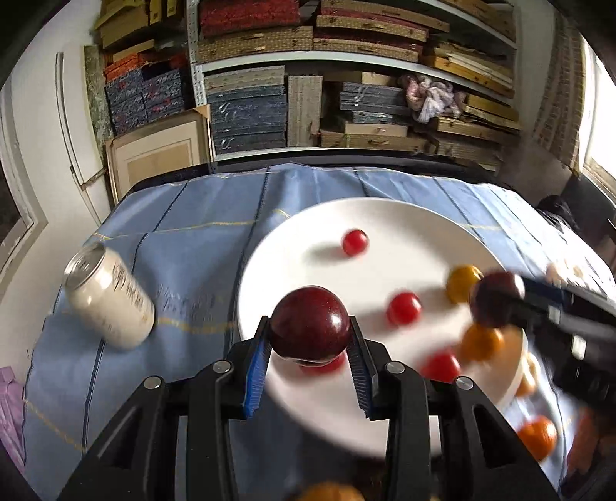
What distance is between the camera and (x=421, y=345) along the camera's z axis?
0.557 ft

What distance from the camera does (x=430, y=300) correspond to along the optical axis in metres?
0.201

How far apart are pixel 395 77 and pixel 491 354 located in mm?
1415

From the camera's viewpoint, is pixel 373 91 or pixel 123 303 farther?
pixel 373 91

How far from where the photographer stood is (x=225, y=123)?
100.5cm

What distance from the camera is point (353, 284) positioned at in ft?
0.713

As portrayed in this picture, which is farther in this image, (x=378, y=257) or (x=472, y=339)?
(x=378, y=257)

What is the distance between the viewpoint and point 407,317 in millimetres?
168

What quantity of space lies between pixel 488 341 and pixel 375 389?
0.418 feet

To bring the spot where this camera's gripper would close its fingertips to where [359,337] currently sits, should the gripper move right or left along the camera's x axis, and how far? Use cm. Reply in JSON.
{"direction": "right", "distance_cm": 2.3}

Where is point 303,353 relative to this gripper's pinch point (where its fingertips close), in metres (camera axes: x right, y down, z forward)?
(-0.002, 0.005, -0.032)

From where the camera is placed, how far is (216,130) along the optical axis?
101.6 cm

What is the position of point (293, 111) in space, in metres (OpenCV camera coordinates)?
(-0.077, -0.759, 1.021)

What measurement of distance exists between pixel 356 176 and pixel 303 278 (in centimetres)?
25.9

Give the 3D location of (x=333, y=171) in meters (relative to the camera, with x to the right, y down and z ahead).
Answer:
(0.044, -0.165, 0.408)

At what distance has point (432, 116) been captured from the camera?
0.922 metres

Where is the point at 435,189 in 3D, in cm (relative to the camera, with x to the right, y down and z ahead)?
(23.2, -13.3, 37.5)

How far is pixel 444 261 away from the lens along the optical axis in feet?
0.764

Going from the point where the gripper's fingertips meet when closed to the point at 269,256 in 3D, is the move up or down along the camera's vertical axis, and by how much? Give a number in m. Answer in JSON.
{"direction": "up", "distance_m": 0.040}

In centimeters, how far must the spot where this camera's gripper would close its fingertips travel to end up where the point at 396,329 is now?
9.3

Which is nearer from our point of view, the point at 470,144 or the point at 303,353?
the point at 303,353

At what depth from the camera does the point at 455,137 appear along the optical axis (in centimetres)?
100.1

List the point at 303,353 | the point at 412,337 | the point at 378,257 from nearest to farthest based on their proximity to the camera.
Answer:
1. the point at 303,353
2. the point at 412,337
3. the point at 378,257

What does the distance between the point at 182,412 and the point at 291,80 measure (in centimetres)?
125.9

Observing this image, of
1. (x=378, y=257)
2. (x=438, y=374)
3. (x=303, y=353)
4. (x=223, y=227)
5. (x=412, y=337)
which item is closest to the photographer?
(x=303, y=353)

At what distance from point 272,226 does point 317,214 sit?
6.1 cm

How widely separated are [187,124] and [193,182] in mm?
785
